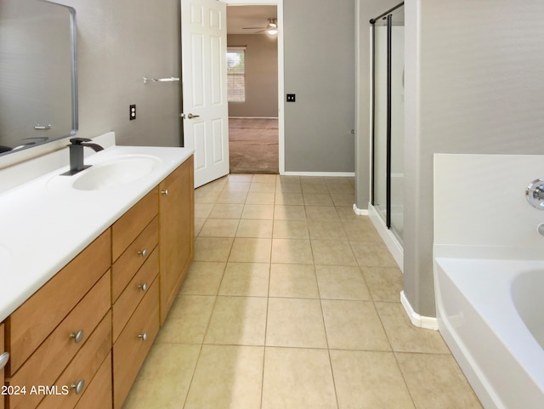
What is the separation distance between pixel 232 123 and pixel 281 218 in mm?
8518

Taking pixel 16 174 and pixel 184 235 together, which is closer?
pixel 16 174

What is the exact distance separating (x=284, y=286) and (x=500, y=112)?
150cm

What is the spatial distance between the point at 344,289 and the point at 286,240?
0.91 m

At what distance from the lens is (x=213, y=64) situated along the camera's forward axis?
16.6 feet

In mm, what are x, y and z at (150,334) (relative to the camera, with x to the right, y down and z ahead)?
(-527, 565, 1893)

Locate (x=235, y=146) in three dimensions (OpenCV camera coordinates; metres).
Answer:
(-0.67, -1.08, 8.12)

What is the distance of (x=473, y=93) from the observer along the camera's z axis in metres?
2.00

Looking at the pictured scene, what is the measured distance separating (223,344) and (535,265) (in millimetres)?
1491

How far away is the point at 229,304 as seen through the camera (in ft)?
8.00

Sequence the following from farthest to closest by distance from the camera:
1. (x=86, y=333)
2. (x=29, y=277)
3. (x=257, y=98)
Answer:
(x=257, y=98), (x=86, y=333), (x=29, y=277)

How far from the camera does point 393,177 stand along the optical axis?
3.36 meters

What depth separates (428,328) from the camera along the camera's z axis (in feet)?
7.14

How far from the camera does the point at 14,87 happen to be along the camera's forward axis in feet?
5.83

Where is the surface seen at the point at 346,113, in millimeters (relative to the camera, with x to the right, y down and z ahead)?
(955, -1168, 5590)

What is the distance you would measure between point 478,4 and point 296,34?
12.3ft

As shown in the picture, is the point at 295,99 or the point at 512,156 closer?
the point at 512,156

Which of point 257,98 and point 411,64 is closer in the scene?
point 411,64

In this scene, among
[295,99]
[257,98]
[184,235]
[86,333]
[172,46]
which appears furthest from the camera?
[257,98]

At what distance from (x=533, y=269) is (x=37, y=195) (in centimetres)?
212

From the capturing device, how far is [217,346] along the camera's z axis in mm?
2051

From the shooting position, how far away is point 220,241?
341 centimetres

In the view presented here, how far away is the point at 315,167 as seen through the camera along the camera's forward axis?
18.9 ft
